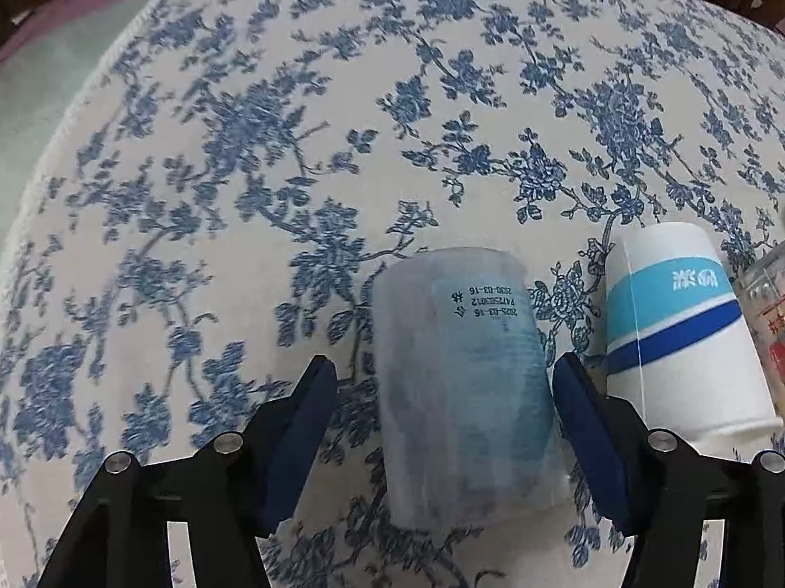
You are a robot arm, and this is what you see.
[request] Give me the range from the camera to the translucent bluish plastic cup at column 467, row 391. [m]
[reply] 0.107 m
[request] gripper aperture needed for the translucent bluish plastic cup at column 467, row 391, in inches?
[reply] 2.0 in
